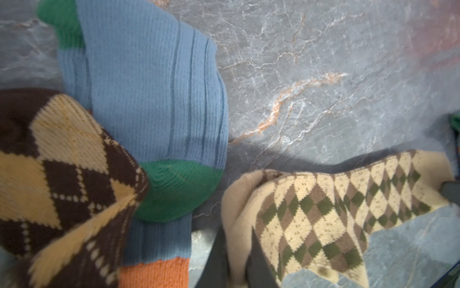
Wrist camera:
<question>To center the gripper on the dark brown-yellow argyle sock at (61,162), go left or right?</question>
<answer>I'd say left.</answer>
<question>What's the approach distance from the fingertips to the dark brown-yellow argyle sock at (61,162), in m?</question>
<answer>0.008 m from the fingertips.</answer>
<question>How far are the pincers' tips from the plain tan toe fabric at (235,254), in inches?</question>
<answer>The gap is 1.0 in.</answer>
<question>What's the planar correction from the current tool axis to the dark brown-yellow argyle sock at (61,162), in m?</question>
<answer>Go 0.089 m to the left and 0.041 m up.</answer>
